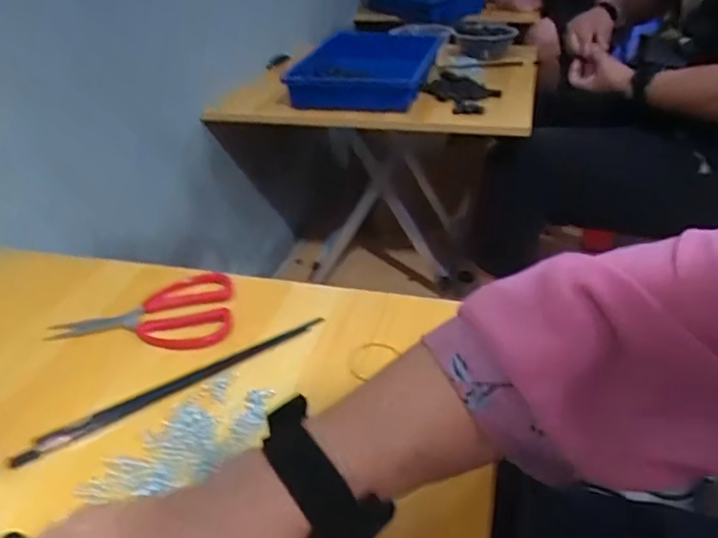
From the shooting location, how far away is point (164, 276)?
60.4 centimetres

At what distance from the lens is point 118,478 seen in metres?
0.377

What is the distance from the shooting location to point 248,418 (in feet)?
1.368

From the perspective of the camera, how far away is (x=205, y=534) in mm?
228

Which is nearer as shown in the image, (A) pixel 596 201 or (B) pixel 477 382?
(B) pixel 477 382

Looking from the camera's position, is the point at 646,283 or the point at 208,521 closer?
the point at 208,521

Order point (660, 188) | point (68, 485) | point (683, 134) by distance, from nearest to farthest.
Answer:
point (68, 485)
point (683, 134)
point (660, 188)

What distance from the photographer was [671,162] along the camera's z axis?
47.08 inches

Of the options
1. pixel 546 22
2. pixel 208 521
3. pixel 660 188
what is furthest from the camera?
pixel 546 22

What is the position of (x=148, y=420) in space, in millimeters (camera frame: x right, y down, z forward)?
(-154, 111, 418)

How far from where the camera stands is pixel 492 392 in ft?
0.860

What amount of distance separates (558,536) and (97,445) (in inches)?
12.81

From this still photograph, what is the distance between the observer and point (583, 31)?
1.118 m

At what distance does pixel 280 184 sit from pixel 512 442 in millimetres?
1580

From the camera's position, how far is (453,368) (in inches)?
10.44

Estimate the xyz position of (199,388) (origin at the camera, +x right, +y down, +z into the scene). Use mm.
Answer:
(-124, 93, 445)

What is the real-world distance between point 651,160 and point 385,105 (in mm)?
597

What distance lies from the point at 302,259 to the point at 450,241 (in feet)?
1.443

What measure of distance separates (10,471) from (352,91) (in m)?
0.812

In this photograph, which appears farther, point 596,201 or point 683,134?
point 596,201

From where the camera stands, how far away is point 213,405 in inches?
16.88

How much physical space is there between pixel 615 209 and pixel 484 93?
0.549m

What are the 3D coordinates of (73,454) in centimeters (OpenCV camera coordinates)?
(-19.5, 12.7, 39.1)
